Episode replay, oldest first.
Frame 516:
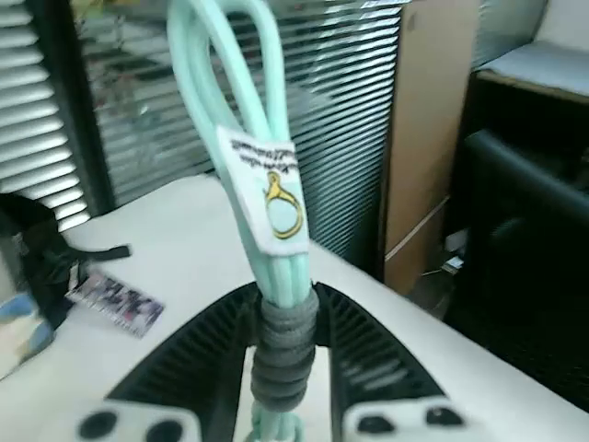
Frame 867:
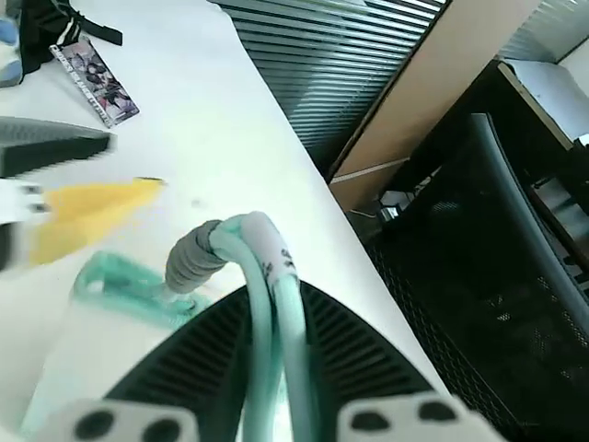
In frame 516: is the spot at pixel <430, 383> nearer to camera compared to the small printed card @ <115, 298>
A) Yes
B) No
A
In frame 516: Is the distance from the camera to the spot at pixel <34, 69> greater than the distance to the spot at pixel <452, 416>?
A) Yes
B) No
A
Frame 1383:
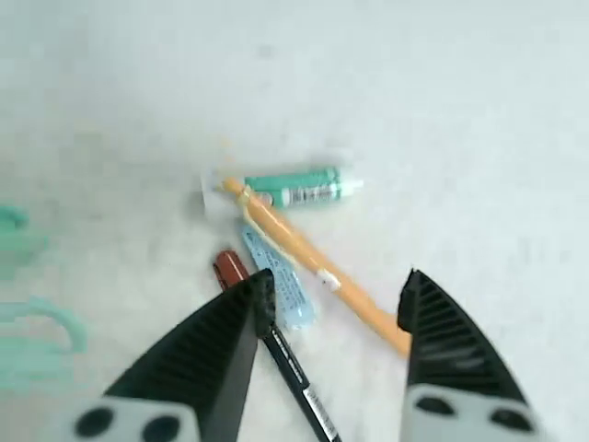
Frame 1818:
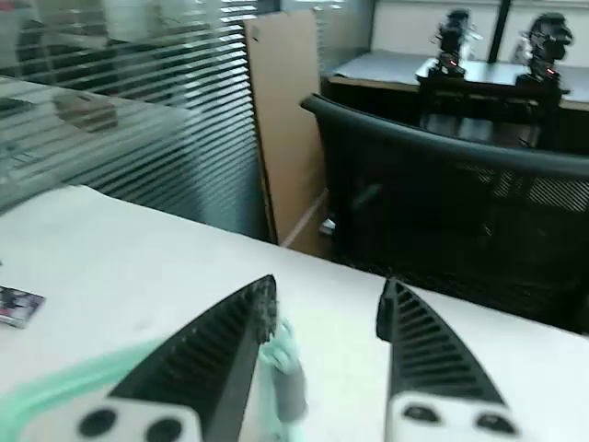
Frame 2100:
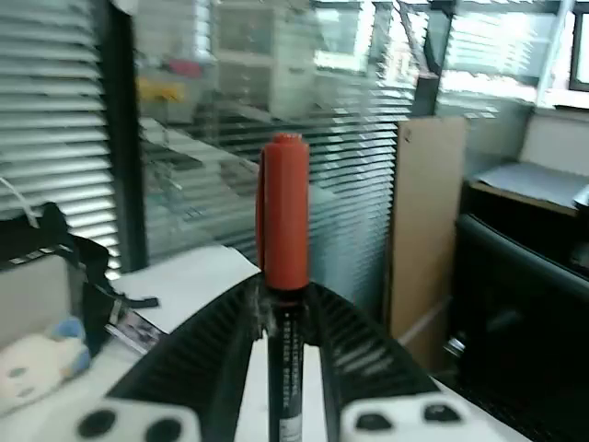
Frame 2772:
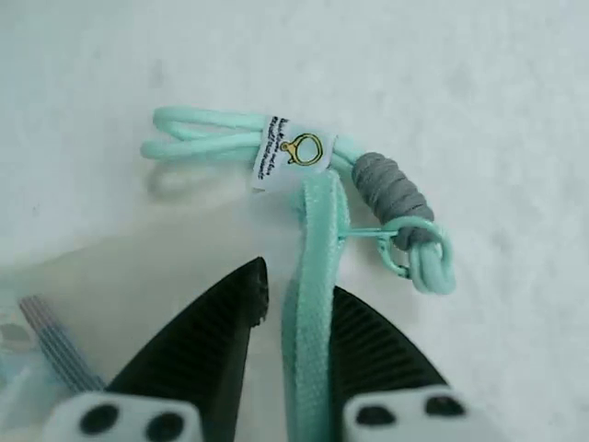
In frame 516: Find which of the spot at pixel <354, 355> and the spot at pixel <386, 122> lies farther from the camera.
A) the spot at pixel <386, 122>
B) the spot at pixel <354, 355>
A
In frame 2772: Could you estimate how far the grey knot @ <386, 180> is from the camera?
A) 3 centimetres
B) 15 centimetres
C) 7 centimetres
B
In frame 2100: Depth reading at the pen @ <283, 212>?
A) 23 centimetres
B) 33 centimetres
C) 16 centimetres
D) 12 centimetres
D
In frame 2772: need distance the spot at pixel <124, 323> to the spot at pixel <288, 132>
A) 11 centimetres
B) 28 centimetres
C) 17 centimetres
A
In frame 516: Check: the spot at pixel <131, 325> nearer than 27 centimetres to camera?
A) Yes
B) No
B
